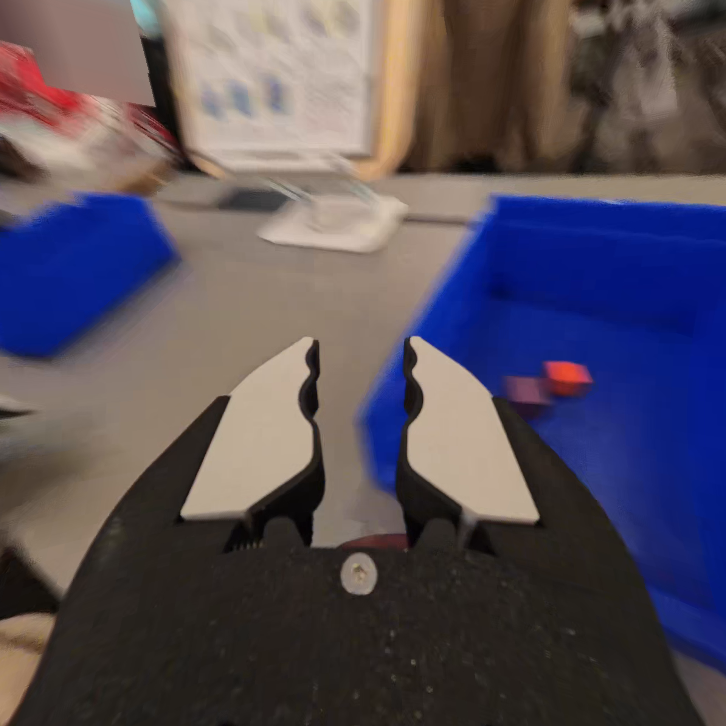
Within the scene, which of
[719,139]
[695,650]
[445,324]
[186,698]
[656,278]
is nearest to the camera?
[186,698]

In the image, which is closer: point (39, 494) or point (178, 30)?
point (39, 494)

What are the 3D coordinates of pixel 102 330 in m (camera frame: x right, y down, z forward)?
(-0.390, -0.048, 0.456)

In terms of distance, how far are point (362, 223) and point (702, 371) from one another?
0.463 m

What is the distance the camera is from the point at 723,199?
404 mm

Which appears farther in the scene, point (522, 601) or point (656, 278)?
point (656, 278)

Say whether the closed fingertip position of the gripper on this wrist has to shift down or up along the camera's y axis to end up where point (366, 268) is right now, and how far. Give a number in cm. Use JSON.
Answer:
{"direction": "up", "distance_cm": 12.9}

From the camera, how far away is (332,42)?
32.8 cm

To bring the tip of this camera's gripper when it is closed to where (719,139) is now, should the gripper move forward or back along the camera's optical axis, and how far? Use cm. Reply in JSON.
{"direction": "forward", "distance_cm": 181.4}

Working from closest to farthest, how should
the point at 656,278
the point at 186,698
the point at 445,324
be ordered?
the point at 186,698, the point at 445,324, the point at 656,278

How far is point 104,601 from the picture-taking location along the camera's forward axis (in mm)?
49

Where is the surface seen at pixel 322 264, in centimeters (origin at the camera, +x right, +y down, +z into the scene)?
(-6.2, -15.3, 47.2)

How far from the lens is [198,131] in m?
0.444

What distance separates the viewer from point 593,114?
1.737 meters

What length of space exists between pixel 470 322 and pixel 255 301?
29.7 centimetres

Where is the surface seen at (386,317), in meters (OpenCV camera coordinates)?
(0.029, -0.055, 0.371)

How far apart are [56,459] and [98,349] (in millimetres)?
170

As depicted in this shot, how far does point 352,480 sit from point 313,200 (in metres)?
0.557

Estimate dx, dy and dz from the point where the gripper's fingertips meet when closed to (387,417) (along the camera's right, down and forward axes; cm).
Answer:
(1.6, 4.5, 5.2)

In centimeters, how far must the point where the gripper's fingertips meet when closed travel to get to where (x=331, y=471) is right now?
15.8

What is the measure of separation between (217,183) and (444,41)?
116.9 centimetres

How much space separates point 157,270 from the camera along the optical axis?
540 mm

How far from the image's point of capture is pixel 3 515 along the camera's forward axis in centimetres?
28.6

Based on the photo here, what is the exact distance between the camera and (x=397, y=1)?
0.968 ft

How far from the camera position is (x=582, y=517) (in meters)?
0.062

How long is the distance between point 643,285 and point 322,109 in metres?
0.392

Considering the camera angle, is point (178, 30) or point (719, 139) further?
point (719, 139)
